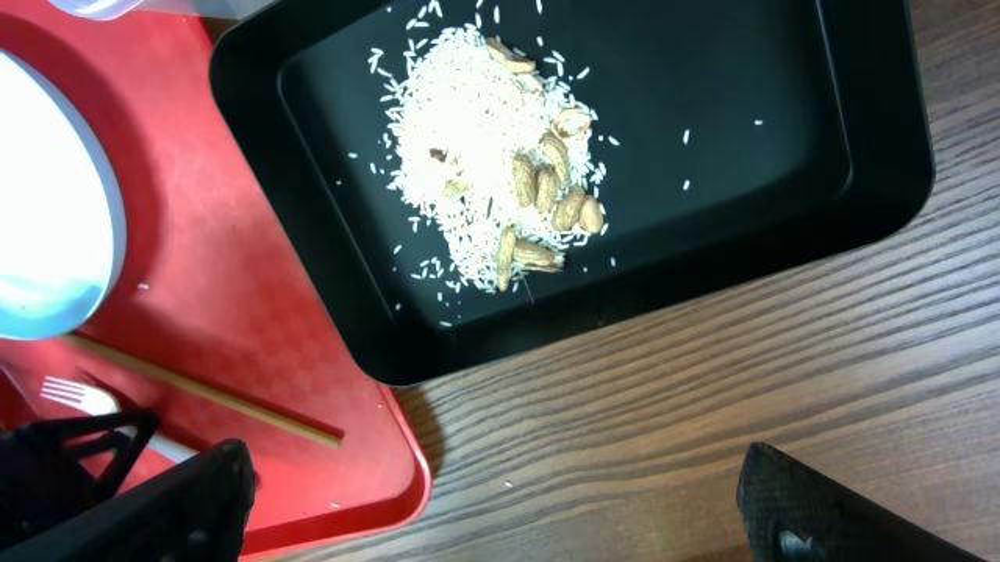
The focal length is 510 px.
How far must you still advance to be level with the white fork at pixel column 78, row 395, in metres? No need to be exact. Close to 0.22 m.
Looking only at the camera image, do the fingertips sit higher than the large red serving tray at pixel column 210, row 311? No.
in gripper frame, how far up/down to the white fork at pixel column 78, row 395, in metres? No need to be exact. The up/down offset of the white fork at pixel column 78, row 395 from the tool axis, in the gripper frame, is 0.15 m down.
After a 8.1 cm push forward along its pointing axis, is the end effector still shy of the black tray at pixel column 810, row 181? Yes
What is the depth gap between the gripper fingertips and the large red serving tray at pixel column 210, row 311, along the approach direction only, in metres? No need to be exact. Approximately 0.21 m.
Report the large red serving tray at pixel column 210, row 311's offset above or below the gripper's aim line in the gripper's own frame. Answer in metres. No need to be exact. In the gripper's frame, the vertical correction needed to align with the large red serving tray at pixel column 210, row 311 is 0.08 m down.
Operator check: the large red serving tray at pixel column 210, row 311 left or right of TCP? Left for the large red serving tray at pixel column 210, row 311.
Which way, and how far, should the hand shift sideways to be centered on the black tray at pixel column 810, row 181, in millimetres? 149 mm to the right, roughly.
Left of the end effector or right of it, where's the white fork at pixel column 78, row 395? I'd say left.
